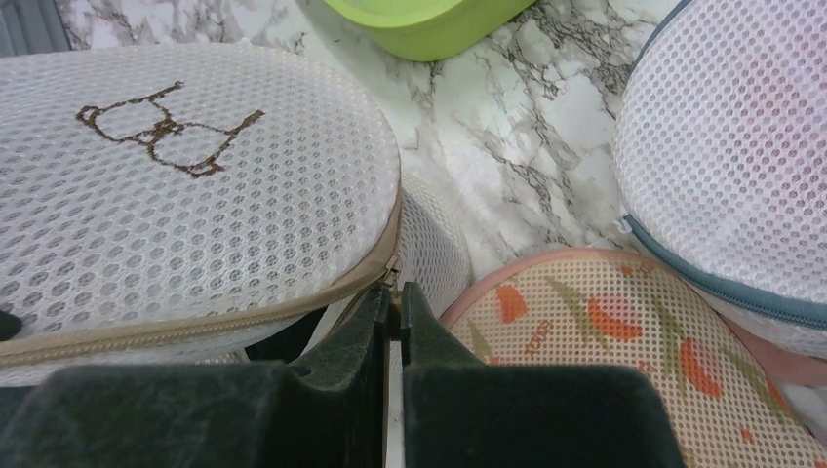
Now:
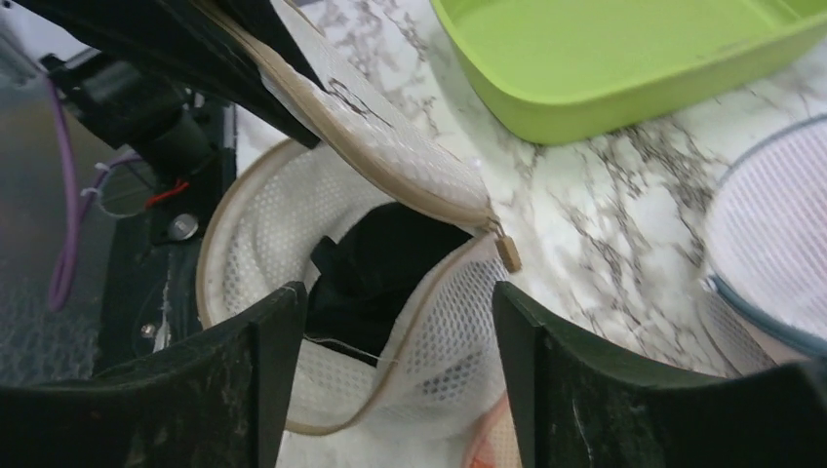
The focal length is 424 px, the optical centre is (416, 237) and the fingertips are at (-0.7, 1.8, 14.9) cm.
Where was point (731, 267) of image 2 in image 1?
[645, 205]
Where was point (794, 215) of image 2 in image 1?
[711, 111]
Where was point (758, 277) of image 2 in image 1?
[674, 211]
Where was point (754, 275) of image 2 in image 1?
[669, 210]
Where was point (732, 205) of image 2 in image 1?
[640, 115]
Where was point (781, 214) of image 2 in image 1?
[697, 114]
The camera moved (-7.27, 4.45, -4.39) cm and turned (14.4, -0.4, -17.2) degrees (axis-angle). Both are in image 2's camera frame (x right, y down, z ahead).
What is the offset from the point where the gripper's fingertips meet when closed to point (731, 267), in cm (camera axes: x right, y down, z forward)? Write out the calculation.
Same point in image 1: (645, 205)
Lens distortion: small
With the camera's turn undone = (645, 205) rotated by (-14.4, 0.4, 17.2) degrees = (639, 384)
Shift in y = 384 - 267 = 117 px
Pixels from centre = 384 - 237 = 147 px
Depth = (focal length · move down - pixels from centre · move ahead) / shift = (424 · 4.45 - 147 · (-4.39)) / 117 = (1886.8 - (-645.33)) / 117 = 2532.13 / 117 = 21.6 cm
Right of the camera ≈ 16.3 cm
Down from the camera ≈ 1.6 cm
Offset = (right, down, depth) - fingertips = (16.3, 1.6, 21.6) - (-0.7, 1.8, 14.9) = (17.0, -0.2, 6.7) cm
Between the fingers? no
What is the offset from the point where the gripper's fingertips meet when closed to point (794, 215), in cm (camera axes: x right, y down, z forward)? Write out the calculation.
Same point in image 1: (711, 111)
Lens distortion: small
With the camera's turn undone = (711, 111) rotated by (-14.4, 0.4, 17.2) degrees = (719, 310)
Shift in y = 310 - 215 = 95 px
Pixels from centre = 310 - 237 = 73 px
Depth = (focal length · move down - pixels from centre · move ahead) / shift = (424 · 4.45 - 73 · (-4.39)) / 95 = (1886.8 - (-320.47)) / 95 = 2207.27 / 95 = 23.2 cm
Right of the camera ≈ 21.0 cm
Down from the camera ≈ -1.2 cm
Offset = (right, down, depth) - fingertips = (21.0, -1.2, 23.2) - (-0.7, 1.8, 14.9) = (21.7, -3.0, 8.3) cm
Between the fingers? no
